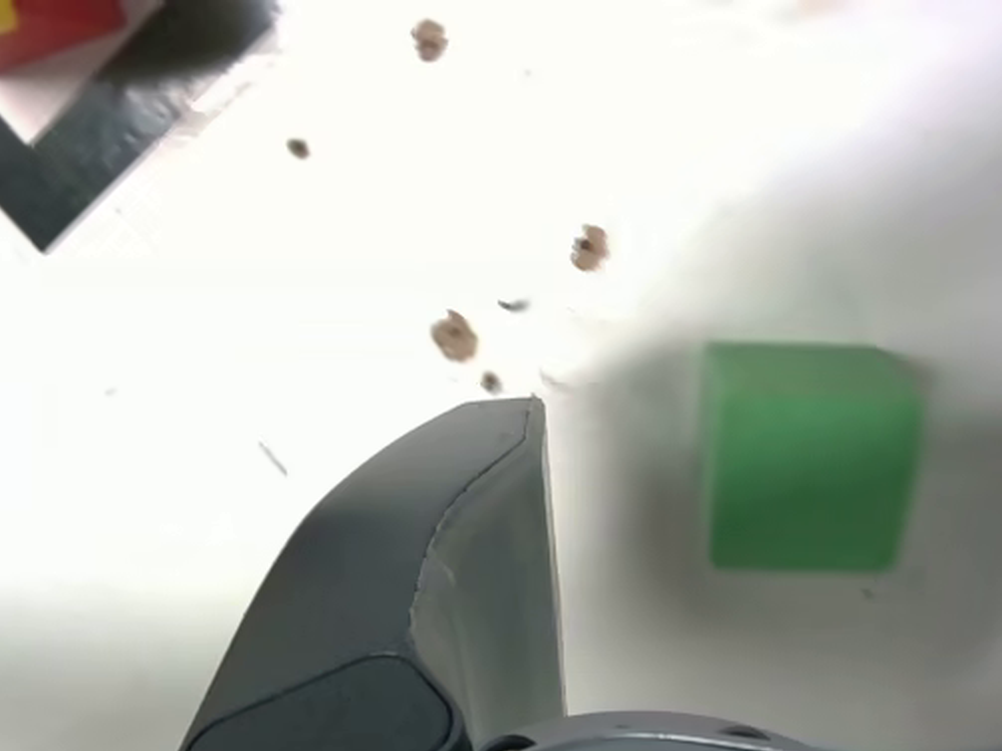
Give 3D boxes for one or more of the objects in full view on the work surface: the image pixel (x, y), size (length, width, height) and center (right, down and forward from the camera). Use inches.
- green cube: [809, 451]; [1.6, 1.5, 1.7]; [2.5, 0.6, 6.8] in

